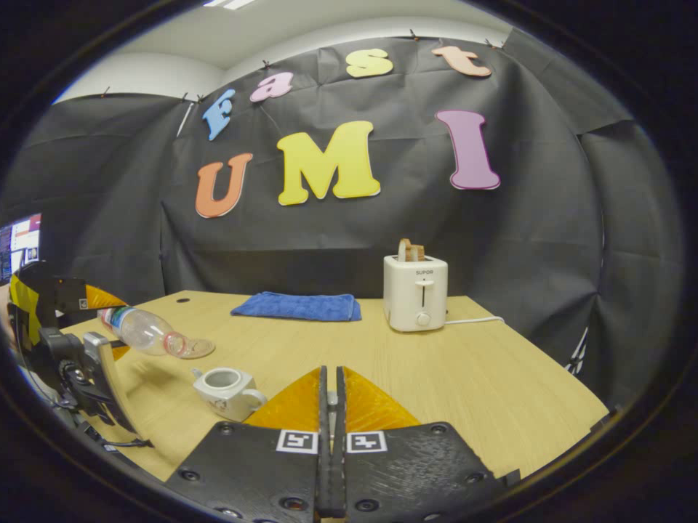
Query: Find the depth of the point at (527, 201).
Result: It's 507 mm away.
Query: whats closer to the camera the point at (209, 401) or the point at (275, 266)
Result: The nearer one is the point at (209, 401).
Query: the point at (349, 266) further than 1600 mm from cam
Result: No
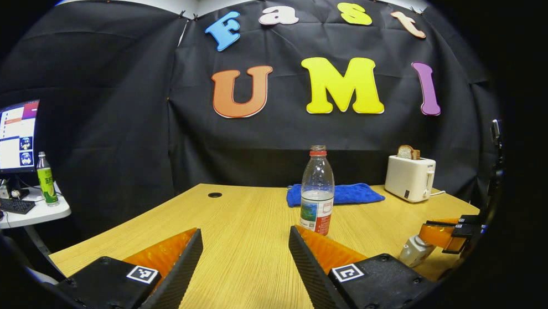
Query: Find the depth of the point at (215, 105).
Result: It's 759 mm away.
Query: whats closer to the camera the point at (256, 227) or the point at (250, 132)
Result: The nearer one is the point at (256, 227).
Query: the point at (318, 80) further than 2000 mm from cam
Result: No
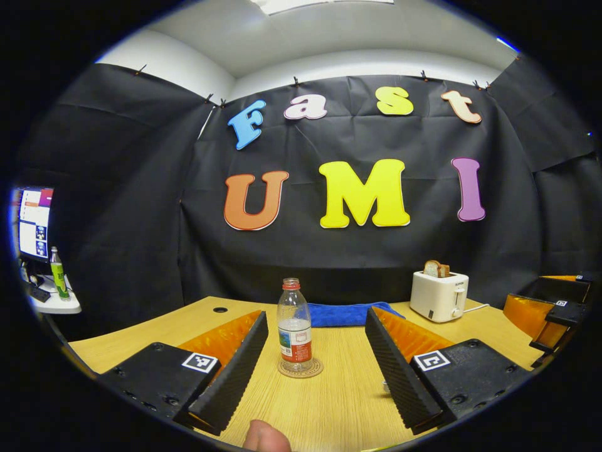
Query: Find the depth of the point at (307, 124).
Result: It's 858 mm away.
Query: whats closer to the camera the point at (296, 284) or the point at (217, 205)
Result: The nearer one is the point at (296, 284).
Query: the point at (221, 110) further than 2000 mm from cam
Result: No
